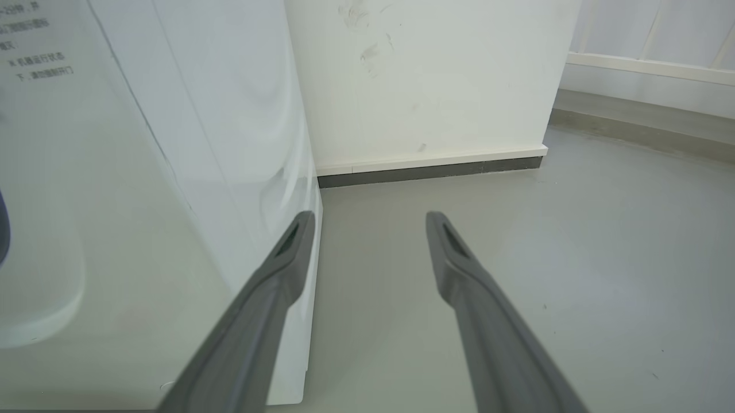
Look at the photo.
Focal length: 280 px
<question>What's the depth to the spot at pixel [431, 311] (millimetres)?</question>
<answer>Around 538 millimetres</answer>
<question>If you stretched a string from the spot at pixel [140, 107] straight to the spot at pixel [354, 242], how long would it be (millimetres)?</question>
<answer>Around 584 millimetres</answer>
<question>what depth is the spot at pixel [142, 393] at
Use millimetres.</question>
<answer>Around 354 millimetres</answer>
<question>ok so the spot at pixel [150, 113] and the spot at pixel [354, 242], which one is further away from the camera in this shot</question>
<answer>The spot at pixel [354, 242]</answer>
<question>Which is nearer to us in this shot, the spot at pixel [140, 107] or the spot at pixel [302, 74]?</question>
<answer>The spot at pixel [140, 107]</answer>
<question>Judging from the image, how far is the spot at pixel [142, 393] from the spot at pixel [302, 74] (millimetres)?</question>
<answer>Around 688 millimetres</answer>
<question>Find the depth of the spot at pixel [332, 135]. Use millimetres.</question>
<answer>Around 804 millimetres</answer>
